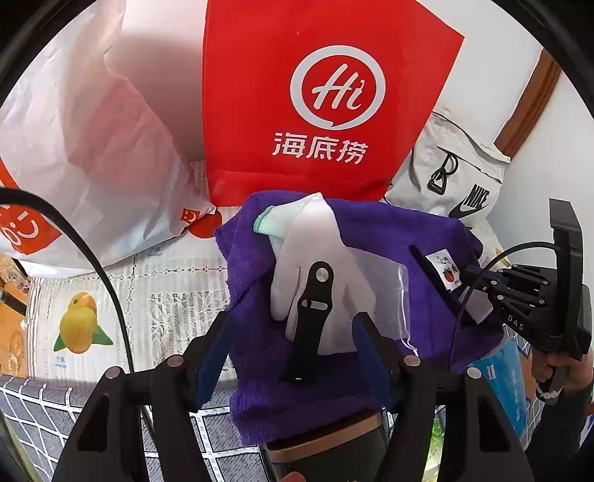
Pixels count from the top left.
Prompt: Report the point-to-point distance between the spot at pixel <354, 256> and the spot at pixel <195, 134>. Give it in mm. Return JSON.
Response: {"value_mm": 275}

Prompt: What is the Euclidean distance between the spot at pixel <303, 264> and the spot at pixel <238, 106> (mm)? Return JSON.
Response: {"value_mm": 142}

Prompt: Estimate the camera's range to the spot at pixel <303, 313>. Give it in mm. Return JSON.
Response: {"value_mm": 164}

